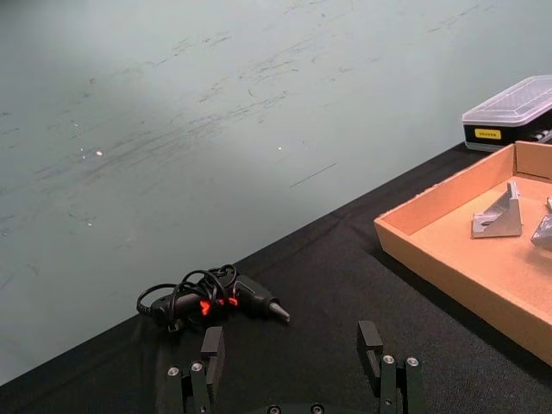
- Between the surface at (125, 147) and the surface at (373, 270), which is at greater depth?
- The surface at (125, 147)
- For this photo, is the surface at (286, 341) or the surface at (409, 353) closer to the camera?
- The surface at (409, 353)
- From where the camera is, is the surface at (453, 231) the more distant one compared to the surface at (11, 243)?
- Nope
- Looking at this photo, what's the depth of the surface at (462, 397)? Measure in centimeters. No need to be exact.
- About 21cm
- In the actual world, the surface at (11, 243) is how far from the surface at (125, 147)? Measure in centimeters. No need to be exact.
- About 27cm
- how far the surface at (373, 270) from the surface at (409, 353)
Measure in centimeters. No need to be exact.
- About 10cm
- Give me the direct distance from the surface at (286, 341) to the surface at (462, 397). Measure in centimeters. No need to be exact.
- About 14cm
